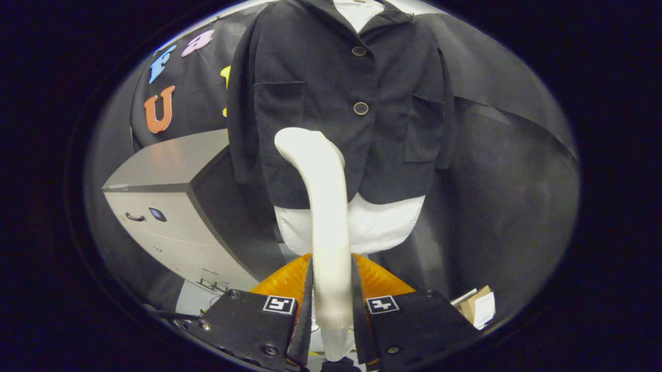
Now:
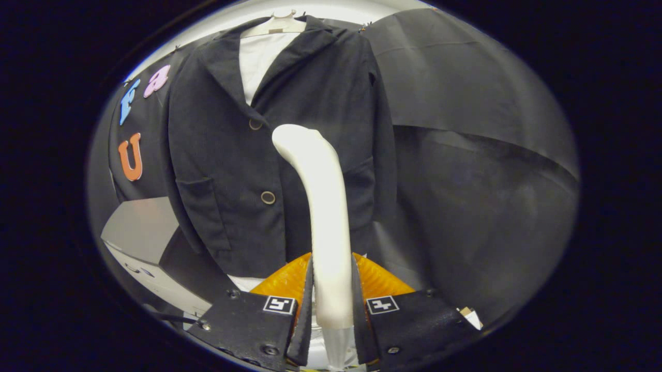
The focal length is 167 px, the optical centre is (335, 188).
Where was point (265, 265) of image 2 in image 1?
hidden
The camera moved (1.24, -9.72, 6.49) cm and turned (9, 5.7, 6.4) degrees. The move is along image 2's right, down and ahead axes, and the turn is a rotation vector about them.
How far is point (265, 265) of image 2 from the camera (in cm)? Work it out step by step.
In image 1: hidden, so can't triangulate
Estimated depth ≈ 24.4 cm
